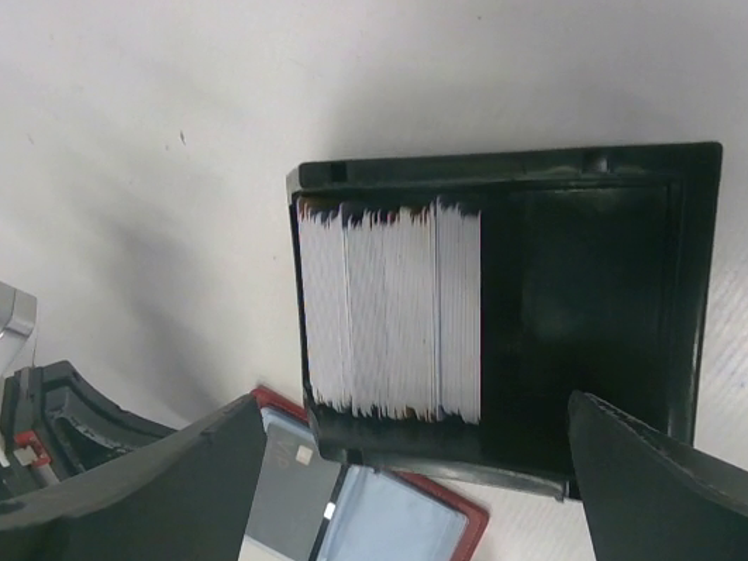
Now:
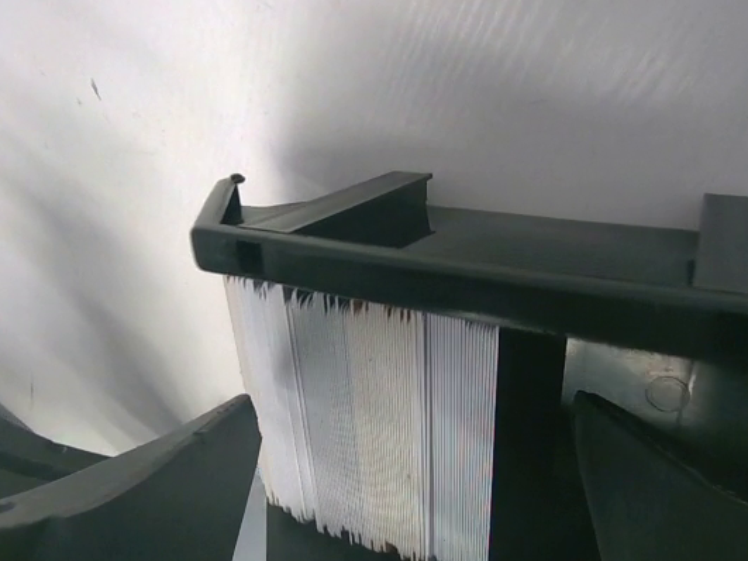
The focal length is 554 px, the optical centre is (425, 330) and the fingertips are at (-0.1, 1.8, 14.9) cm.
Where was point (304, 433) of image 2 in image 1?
[349, 334]
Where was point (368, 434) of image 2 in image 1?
[396, 317]
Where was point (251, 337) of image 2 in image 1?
[315, 263]
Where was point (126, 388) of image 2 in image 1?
[164, 379]
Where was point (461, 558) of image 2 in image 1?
[461, 403]
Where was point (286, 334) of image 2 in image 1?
[341, 255]
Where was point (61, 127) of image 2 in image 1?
[149, 167]
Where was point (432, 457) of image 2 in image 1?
[440, 322]
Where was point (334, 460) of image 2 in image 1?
[369, 348]
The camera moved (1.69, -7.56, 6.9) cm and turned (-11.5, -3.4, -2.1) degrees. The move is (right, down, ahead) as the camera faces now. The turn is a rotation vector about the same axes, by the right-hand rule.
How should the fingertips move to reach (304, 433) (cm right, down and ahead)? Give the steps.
Match in image 1: (349, 334)
Lens distortion: small
Without the rotation = (349, 334) rotated by (11.5, 3.4, 2.1) degrees = (383, 220)
Parallax in y = 220 - 433 = -213 px
Pixels from centre = 220 - 330 = -110 px
Depth = (focal length * move down - pixels from centre * move ahead) / parallax = (554 * (-7.56) - (-110) * 6.9) / (-213) = (-4188.24 - (-759)) / (-213) = -3429.24 / (-213) = 16.1 cm
Right of the camera = (x - centre x) * depth / focal length = (304 - 425) * 16.1 / 554 = -3.5 cm
Down from the camera = (y - centre y) * depth / focal length = (433 - 330) * 16.1 / 554 = 3.0 cm
From the fingertips = (right, down, depth) - fingertips = (-3.5, 3.0, 16.1) - (-0.1, 1.8, 14.9) = (-3.4, 1.2, 1.2) cm
Would the fingertips close on that exact spot? maybe
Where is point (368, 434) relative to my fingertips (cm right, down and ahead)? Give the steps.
Match in image 1: (396, 317)
Lens distortion: small
Without the rotation = (396, 317) rotated by (11.5, 3.4, 2.1) degrees = (431, 203)
Parallax in y = 203 - 434 = -231 px
Pixels from centre = 203 - 330 = -127 px
Depth = (focal length * move down - pixels from centre * move ahead) / parallax = (554 * (-7.56) - (-127) * 6.9) / (-231) = (-4188.24 - (-876.3)) / (-231) = -3311.94 / (-231) = 14.3 cm
Right of the camera = (x - centre x) * depth / focal length = (368 - 425) * 14.3 / 554 = -1.5 cm
Down from the camera = (y - centre y) * depth / focal length = (434 - 330) * 14.3 / 554 = 2.7 cm
From the fingertips = (right, down, depth) - fingertips = (-1.5, 2.7, 14.3) - (-0.1, 1.8, 14.9) = (-1.4, 0.9, -0.6) cm
Would the fingertips close on that exact spot? yes
